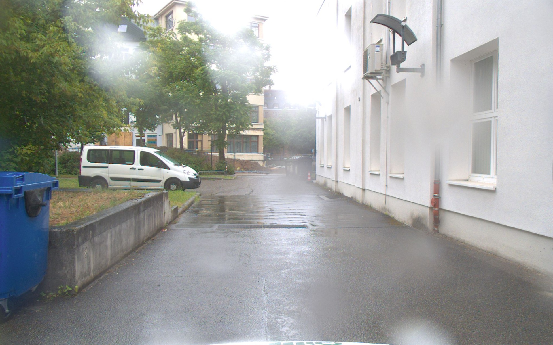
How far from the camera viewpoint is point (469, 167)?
912 centimetres

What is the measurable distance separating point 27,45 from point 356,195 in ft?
37.3

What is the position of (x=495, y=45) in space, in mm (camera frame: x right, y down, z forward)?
(3638, -2006, 7894)

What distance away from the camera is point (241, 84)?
34.0 metres

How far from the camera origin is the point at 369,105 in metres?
14.6

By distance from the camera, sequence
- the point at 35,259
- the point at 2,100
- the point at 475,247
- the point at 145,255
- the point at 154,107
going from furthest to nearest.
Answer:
1. the point at 154,107
2. the point at 2,100
3. the point at 475,247
4. the point at 145,255
5. the point at 35,259

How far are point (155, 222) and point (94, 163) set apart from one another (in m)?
10.7

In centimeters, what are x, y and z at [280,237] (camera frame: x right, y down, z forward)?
(-1, 128, 926)

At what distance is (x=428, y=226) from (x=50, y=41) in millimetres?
7900

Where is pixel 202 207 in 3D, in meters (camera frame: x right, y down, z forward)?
(-2.52, 1.15, 14.85)

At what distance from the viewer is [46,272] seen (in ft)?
16.2

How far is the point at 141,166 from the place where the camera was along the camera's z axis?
18850mm

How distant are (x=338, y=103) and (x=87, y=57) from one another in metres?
11.2

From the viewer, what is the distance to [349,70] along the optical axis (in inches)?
687

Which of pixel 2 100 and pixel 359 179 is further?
pixel 359 179

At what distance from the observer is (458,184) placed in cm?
858

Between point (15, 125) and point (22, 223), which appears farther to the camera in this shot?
point (15, 125)

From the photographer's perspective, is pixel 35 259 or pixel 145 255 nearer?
pixel 35 259

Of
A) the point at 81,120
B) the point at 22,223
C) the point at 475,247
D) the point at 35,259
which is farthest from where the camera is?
the point at 81,120

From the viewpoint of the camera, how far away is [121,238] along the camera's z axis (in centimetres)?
682

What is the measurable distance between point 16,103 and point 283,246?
6351 millimetres

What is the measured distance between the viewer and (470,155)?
9100mm

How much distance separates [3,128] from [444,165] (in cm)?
853
